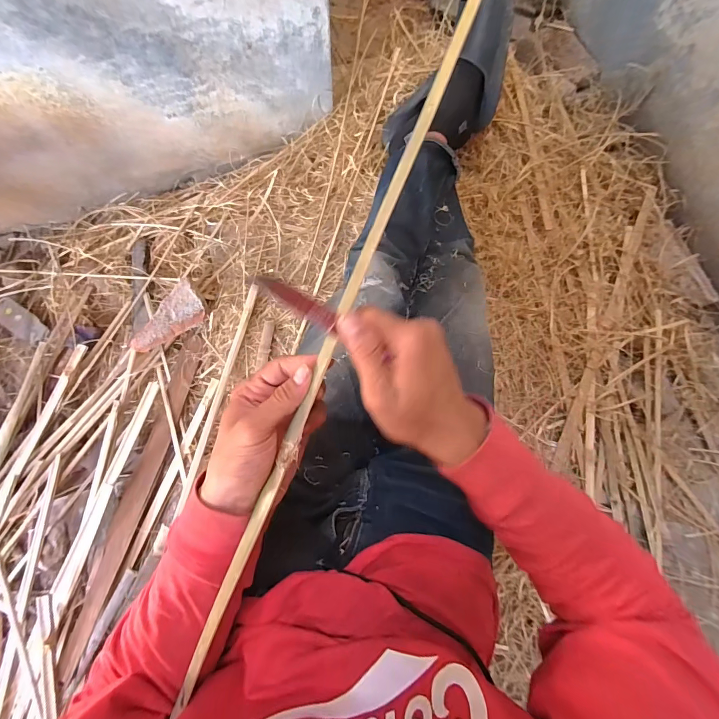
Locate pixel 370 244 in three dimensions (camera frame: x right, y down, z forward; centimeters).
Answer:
(0.7, -9.0, 28.5)

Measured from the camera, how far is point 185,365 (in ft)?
2.704

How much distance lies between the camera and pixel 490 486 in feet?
1.012

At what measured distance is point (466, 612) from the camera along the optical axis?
46.0 cm

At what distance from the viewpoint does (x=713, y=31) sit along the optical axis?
2.393ft

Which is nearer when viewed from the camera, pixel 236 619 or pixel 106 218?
pixel 236 619

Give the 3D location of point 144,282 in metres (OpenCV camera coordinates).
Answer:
(-0.522, -0.189, 0.863)

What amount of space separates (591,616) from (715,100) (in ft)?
3.242

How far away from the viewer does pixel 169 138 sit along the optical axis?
2.521ft

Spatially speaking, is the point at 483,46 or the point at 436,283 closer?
the point at 436,283

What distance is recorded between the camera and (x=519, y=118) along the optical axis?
0.882 metres

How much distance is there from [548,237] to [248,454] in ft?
2.789

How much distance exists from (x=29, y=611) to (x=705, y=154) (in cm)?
164.0

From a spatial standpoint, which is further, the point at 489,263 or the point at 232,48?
the point at 489,263

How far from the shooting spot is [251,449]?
275mm

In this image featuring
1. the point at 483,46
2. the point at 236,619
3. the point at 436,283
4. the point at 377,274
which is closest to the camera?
the point at 236,619

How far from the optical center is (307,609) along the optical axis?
37.6 centimetres

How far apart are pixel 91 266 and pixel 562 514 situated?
40.47 inches

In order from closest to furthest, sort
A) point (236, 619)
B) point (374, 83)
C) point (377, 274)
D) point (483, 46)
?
point (236, 619)
point (377, 274)
point (483, 46)
point (374, 83)

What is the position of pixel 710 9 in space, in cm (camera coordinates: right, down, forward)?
(66.4, -66.8, 72.1)

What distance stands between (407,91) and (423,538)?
930 millimetres

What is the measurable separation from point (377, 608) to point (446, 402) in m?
0.235

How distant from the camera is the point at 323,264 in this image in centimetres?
86.2
